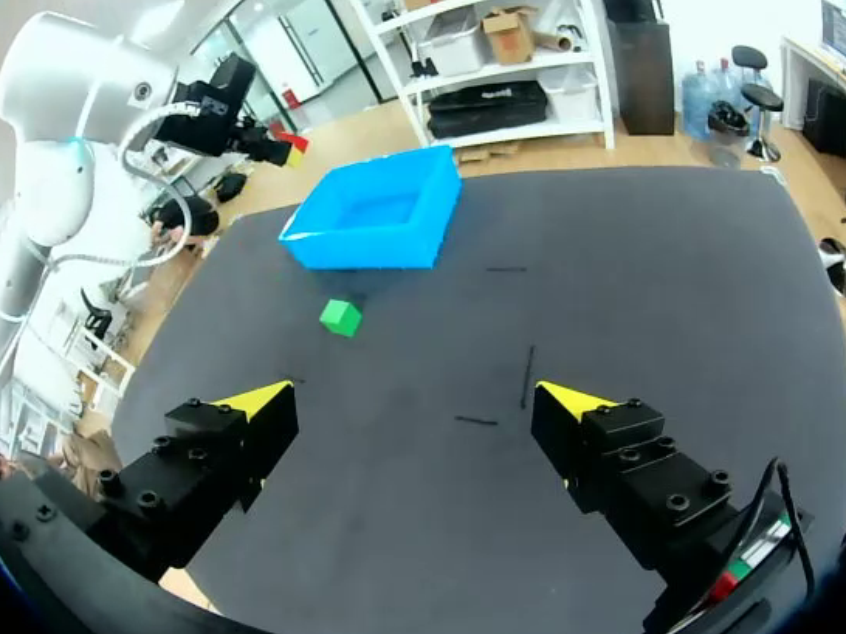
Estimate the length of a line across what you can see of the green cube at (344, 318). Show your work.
Actual span: about 4.6 cm
Endpoints: (324, 309), (359, 326)
Apparent span = sqrt((359 - 324)^2 + (326 - 309)^2) = 39 px
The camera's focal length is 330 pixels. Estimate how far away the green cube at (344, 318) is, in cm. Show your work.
Depth = focal length * actual span / apparent span = 330 * 4.6 / 39 = 38.9 cm
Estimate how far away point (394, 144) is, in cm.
244.2
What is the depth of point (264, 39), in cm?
303.9
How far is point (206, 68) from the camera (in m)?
3.25
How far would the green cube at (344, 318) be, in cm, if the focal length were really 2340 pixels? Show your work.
Depth = focal length * actual span / apparent span = 2340 * 4.6 / 39 = 276.0 cm
